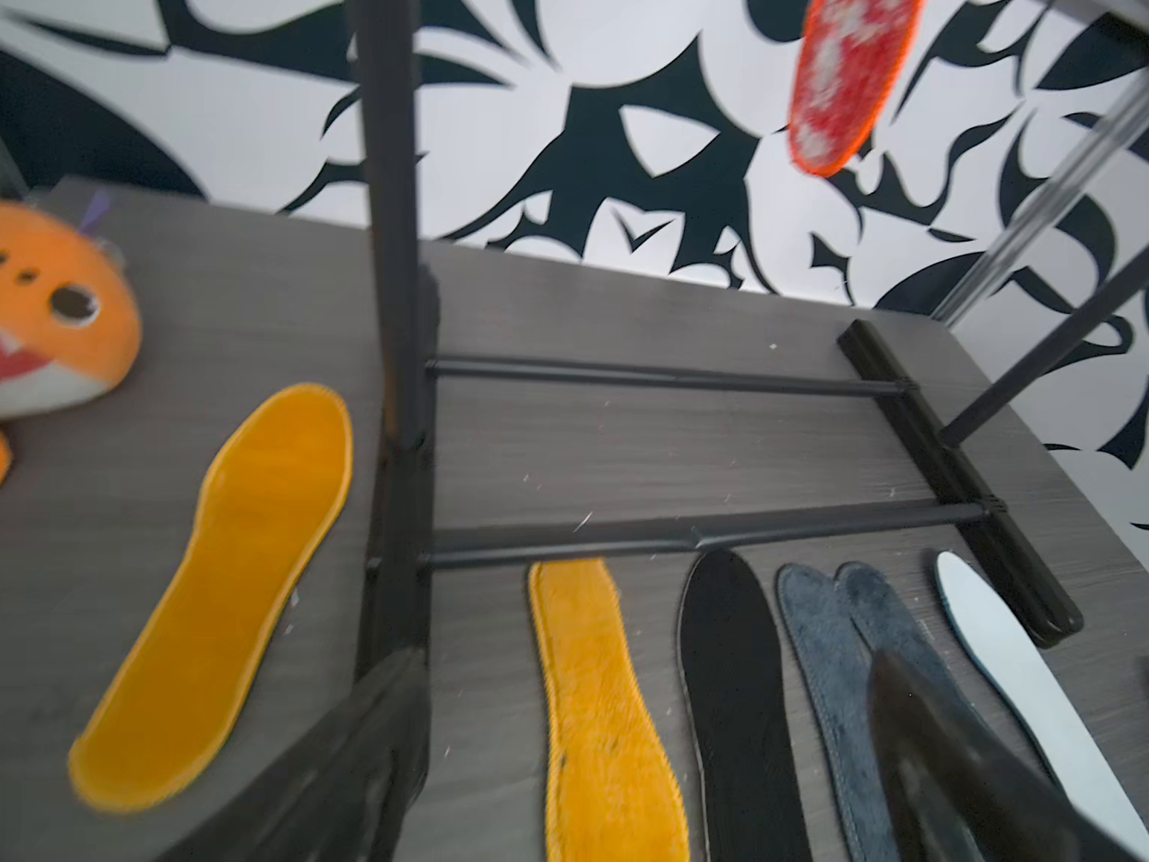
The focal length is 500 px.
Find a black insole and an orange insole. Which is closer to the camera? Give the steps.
Black insole: at (727, 625), depth ≈ 35.9 cm
Orange insole: at (276, 480), depth ≈ 32.6 cm
Compare the depths: 32.6 < 35.9
Answer: orange insole
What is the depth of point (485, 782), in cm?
26.3
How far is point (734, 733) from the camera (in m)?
0.314
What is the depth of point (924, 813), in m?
0.079
